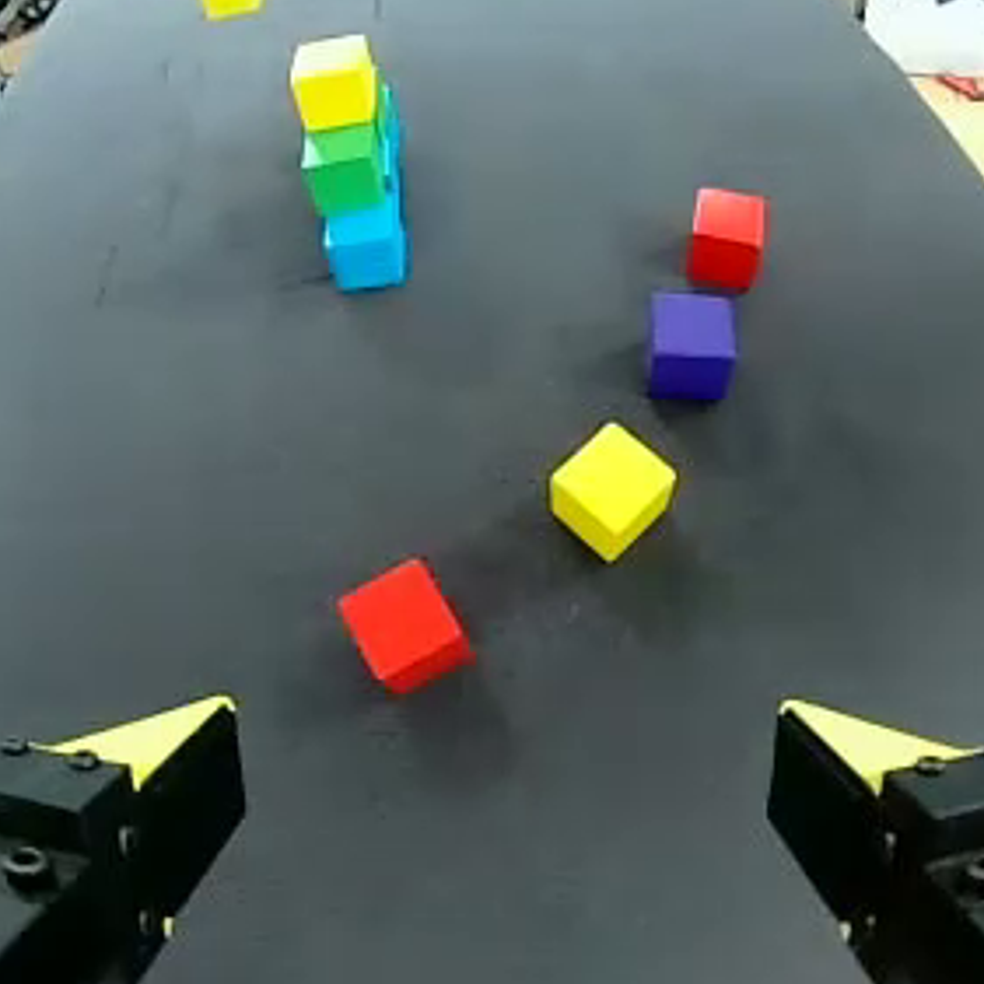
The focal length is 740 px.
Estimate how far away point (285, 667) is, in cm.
24.7
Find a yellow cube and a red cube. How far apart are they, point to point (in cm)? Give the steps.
Yellow cube: pixel (604, 495), depth ≈ 23.9 cm
Red cube: pixel (411, 639), depth ≈ 22.0 cm
Offset in the image plane ≈ 7.5 cm
Depth offset = 23.9 − 22.0 = 1.9 cm
Distance = √(offset in the image plane² + depth offset²) = √(7.5² + 1.9²) = 7.7 cm
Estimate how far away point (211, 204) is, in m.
0.366
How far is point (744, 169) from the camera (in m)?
0.351
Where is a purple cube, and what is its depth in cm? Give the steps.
Position in the image: (691, 323)
Edge pixels: (691, 295), (691, 397)
Apparent size = 397 − 295 = 102 px
Real size ≈ 3.9 cm
Depth = focal length × real size / apparent size = 740 × 3.9 / 102 = 28.3 cm
